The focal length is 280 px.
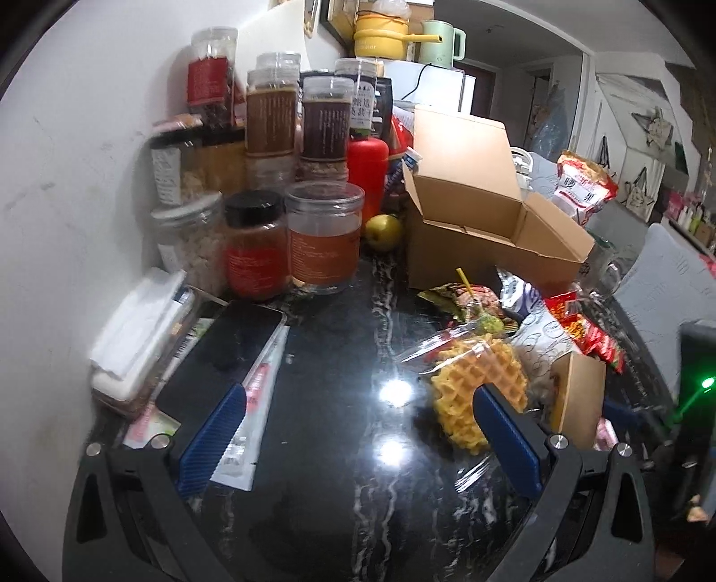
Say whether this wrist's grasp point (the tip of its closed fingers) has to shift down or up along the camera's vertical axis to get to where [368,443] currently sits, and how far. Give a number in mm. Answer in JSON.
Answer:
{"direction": "down", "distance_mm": 69}

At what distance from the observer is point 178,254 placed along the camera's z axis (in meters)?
0.234

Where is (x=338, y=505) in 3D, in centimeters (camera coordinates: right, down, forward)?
(-1.2, 13.3, 14.4)

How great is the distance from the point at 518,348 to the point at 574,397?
0.258 ft

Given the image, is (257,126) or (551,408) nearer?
(551,408)

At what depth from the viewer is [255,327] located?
24.7 cm

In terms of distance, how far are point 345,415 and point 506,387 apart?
12.7 cm

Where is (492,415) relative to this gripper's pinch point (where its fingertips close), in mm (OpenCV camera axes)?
(52, 9, -40)

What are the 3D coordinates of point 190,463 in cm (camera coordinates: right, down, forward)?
(-5.0, 4.8, 6.1)

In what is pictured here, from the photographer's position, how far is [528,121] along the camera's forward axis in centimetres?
216.1

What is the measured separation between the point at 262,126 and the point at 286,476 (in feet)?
1.030

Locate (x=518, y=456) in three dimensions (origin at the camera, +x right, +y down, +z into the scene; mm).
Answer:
(52, 50, 67)

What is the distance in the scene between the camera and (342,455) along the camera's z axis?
0.174m

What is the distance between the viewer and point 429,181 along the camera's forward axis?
1.497 ft

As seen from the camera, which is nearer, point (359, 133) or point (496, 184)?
point (359, 133)

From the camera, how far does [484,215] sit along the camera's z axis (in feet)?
1.562

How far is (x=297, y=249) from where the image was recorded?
0.915 ft

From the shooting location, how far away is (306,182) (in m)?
0.291

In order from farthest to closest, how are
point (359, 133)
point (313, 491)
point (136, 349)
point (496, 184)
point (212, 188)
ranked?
point (496, 184)
point (359, 133)
point (212, 188)
point (136, 349)
point (313, 491)

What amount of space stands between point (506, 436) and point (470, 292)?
0.636 feet

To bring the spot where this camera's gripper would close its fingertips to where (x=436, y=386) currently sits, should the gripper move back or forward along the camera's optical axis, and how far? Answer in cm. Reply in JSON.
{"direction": "forward", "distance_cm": 5.0}

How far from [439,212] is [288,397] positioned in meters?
0.432

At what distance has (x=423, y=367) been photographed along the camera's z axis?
0.187 m

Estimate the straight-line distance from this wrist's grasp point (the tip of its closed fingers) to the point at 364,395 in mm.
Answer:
95

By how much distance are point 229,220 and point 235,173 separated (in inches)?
3.23

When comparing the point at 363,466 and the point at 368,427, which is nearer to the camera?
the point at 363,466

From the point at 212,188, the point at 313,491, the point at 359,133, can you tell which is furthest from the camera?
the point at 359,133
